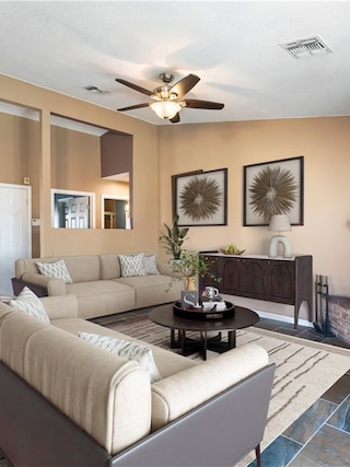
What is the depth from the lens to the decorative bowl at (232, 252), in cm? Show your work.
Opposite edges: (220, 251), (244, 251)
Actual size across the view ≈ 37.3 cm
Size in the image = 244 − 220 = 24 px
Focal length ≈ 330 px
Distance = focal length × actual size ÷ size in the image = 330 × 37.3 ÷ 24 = 512.9 cm
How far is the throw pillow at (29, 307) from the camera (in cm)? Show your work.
Opposite edges: (19, 293), (48, 323)
Actual size across the view ≈ 28.8 cm
Size in the image = √((48 − 19)² + (323 − 293)²) = 42 px
Distance = focal length × actual size ÷ size in the image = 330 × 28.8 ÷ 42 = 226.3 cm
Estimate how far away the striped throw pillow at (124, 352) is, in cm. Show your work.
Opposite edges: (79, 331), (158, 380)
Actual size across the view ≈ 42.4 cm
Size in the image = √((158 − 79)² + (380 − 331)²) = 93 px
Distance = focal length × actual size ÷ size in the image = 330 × 42.4 ÷ 93 = 150.5 cm
